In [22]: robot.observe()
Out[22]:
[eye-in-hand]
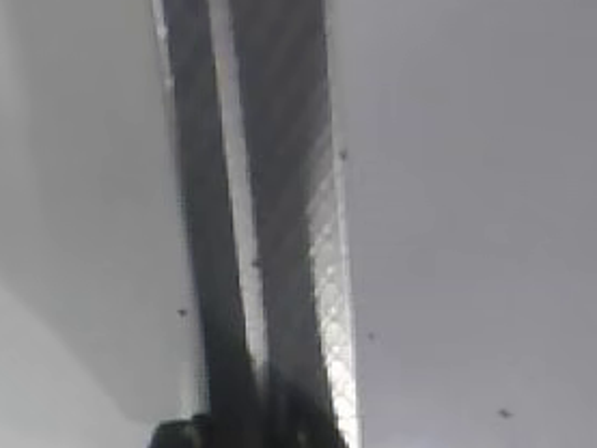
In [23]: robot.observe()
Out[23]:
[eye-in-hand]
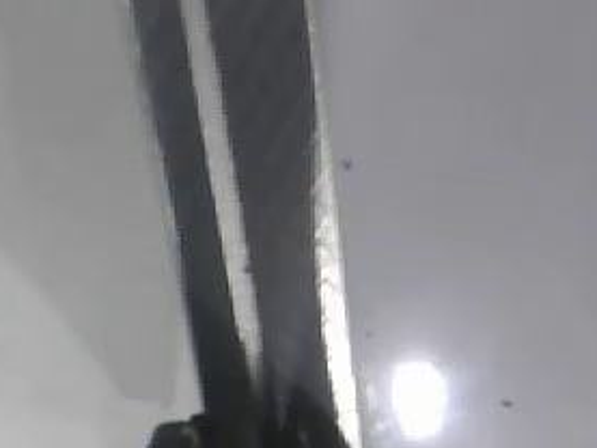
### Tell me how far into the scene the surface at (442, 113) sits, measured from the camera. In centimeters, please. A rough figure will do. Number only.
12

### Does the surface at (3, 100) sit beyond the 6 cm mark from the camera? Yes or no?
yes

